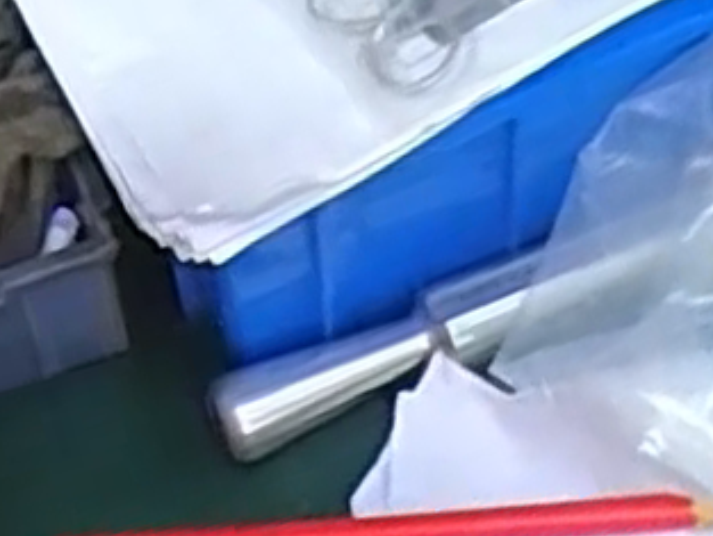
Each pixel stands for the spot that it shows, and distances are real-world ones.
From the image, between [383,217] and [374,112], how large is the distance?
85 mm

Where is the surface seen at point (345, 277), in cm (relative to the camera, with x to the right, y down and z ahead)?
(-0.3, 0.2, 40.3)

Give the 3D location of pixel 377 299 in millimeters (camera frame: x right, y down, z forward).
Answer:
(5, 8, 403)

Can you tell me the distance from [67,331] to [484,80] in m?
0.13

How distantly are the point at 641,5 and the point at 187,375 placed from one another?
0.15 metres

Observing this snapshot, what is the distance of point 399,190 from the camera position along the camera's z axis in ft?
1.35

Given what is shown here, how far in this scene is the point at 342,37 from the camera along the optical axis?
34.3 cm

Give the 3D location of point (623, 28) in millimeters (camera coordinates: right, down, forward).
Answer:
(59, -53, 340)

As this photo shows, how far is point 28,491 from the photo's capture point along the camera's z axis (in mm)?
384

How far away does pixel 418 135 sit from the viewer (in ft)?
1.07

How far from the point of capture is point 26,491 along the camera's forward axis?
38.3 cm

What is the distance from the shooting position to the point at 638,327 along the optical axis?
39.2 centimetres

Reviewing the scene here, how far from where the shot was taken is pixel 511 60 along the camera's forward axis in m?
0.33

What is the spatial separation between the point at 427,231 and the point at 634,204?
2.14 inches

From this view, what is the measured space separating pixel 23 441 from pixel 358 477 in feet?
0.29

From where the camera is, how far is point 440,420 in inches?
15.39

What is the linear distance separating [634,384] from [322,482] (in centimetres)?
8.2

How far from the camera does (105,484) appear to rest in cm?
38.2
